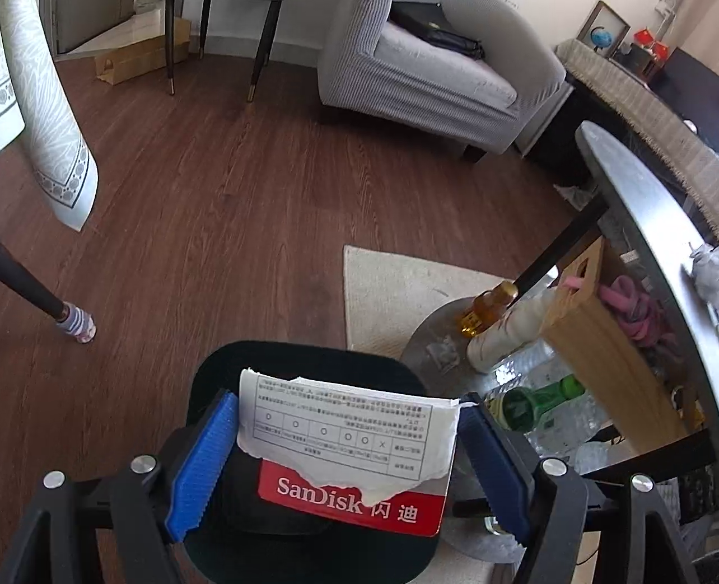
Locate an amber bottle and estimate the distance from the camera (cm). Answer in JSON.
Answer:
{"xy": [488, 307], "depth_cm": 51.3}

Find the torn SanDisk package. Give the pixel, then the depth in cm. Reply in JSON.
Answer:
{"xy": [350, 449], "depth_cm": 9.8}

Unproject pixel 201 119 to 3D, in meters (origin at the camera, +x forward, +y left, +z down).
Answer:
(0.895, 0.486, -0.544)

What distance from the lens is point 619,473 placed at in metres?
0.193

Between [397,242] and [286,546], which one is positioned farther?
[397,242]

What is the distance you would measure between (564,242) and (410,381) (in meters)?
0.317

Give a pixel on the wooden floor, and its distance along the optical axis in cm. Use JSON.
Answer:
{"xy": [216, 214], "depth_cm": 71.3}

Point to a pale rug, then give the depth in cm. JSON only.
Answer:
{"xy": [395, 281], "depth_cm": 76.3}

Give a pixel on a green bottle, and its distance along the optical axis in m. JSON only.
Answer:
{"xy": [541, 399], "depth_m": 0.374}

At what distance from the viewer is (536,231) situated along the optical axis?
1124 mm

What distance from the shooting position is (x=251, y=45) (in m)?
1.197

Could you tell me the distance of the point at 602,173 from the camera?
0.597 ft

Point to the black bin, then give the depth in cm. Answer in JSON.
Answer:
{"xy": [306, 550], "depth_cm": 37.6}

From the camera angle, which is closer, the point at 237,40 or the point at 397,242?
the point at 397,242

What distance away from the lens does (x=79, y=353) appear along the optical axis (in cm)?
45.5

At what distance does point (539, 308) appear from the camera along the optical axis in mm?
416

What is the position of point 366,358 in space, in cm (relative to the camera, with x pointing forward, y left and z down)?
(32.4, -0.7, 6.3)

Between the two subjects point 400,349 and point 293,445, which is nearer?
point 293,445

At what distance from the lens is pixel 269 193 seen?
0.797 m

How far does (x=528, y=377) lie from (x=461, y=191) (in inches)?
31.40

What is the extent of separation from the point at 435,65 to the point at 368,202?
46.1 cm

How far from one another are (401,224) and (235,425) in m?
0.819

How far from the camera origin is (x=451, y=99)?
904 millimetres
